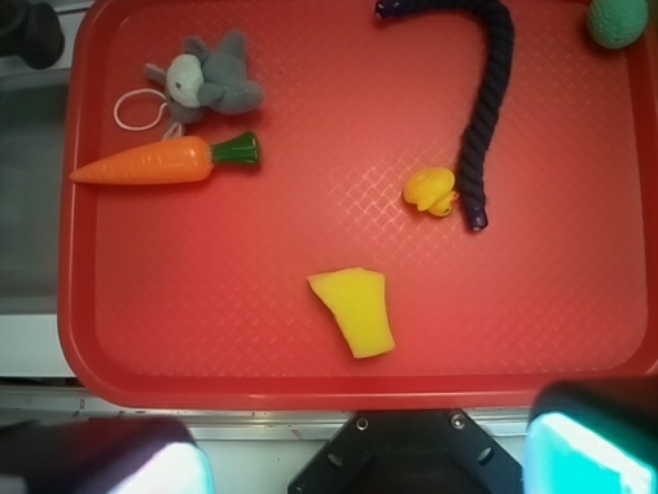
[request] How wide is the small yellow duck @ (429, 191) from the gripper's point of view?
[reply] 1.3 inches
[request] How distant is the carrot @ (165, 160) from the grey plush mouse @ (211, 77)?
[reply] 2.5 inches
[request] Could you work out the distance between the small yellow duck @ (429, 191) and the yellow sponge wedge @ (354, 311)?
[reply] 3.6 inches
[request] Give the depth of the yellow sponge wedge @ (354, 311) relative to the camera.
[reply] 10.7 inches
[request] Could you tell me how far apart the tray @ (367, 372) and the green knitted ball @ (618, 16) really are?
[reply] 11.7 inches
